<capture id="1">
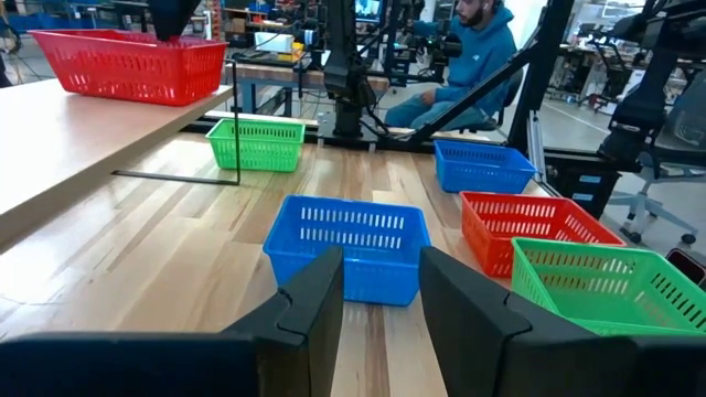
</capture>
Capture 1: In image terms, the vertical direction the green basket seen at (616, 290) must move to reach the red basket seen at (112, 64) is up.
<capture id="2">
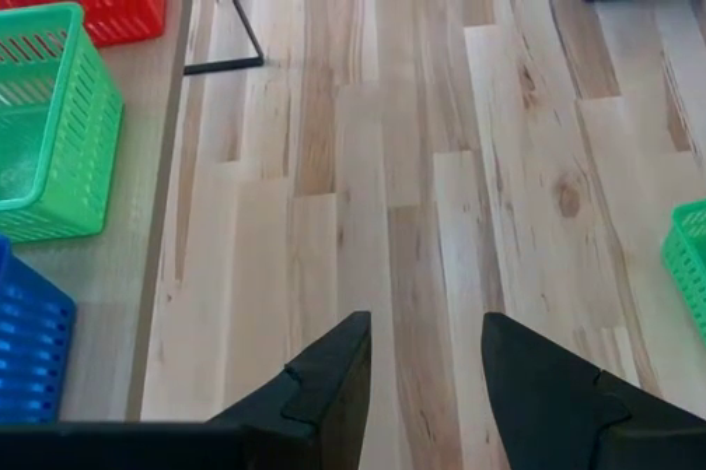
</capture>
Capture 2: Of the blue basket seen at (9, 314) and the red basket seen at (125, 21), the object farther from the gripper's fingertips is the red basket.
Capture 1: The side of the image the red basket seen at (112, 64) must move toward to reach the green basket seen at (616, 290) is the right.
